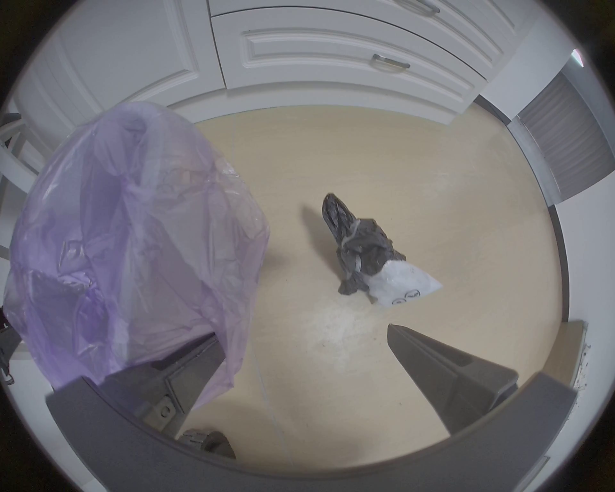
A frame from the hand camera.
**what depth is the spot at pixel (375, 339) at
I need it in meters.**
0.265 m.

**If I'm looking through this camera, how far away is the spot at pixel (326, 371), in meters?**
0.246 m.

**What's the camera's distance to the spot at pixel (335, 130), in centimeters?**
36.7 cm.

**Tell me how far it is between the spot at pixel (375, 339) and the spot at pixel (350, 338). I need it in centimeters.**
5.0 cm.

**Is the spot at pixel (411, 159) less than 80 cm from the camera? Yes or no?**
Yes.

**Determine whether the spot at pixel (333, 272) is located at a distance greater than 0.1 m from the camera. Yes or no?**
Yes.

